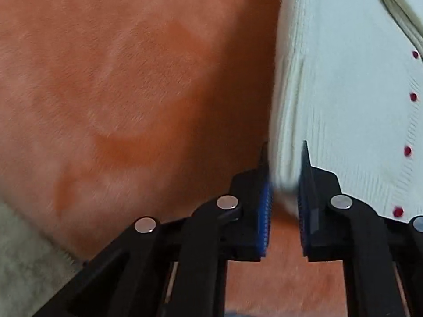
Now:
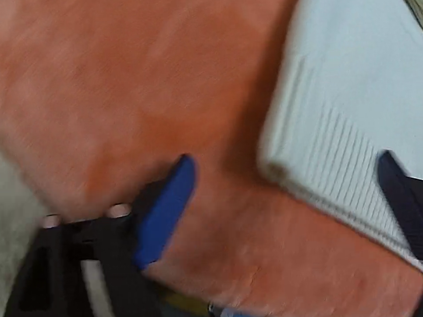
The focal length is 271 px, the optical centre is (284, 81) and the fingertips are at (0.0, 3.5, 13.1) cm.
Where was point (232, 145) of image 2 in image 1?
[182, 159]
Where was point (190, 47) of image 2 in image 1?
[135, 66]
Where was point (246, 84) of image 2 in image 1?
[192, 97]
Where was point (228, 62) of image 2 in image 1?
[173, 77]
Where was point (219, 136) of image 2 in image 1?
[167, 151]
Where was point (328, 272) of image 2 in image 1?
[290, 270]
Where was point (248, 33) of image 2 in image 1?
[193, 45]
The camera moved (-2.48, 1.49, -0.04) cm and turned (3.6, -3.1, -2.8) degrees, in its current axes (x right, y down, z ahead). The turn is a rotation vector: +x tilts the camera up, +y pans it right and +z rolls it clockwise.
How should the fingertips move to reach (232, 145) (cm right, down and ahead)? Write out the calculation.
Match in image 1: (182, 159)
Lens distortion: too large to triangulate
Estimated depth ≈ 14.1 cm
Right of the camera = (x − centre x) × depth / focal length = (232 − 284) × 14.1 / 271 = -2.7 cm
Down from the camera = (y − centre y) × depth / focal length = (145 − 81) × 14.1 / 271 = 3.3 cm
From the fingertips = (right, down, depth) − fingertips = (-2.7, 3.3, 14.1) − (0.0, 3.5, 13.1) = (-2.7, -0.2, 1.0) cm
Between the fingers? maybe
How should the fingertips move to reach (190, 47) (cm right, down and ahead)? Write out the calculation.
Match in image 1: (135, 66)
Lens distortion: too large to triangulate
Estimated depth ≈ 14.0 cm
Right of the camera ≈ -5.1 cm
Down from the camera ≈ -1.9 cm
From the fingertips = (right, down, depth) − fingertips = (-5.1, -1.9, 14.0) − (0.0, 3.5, 13.1) = (-5.1, -5.4, 0.9) cm
Between the fingers? no
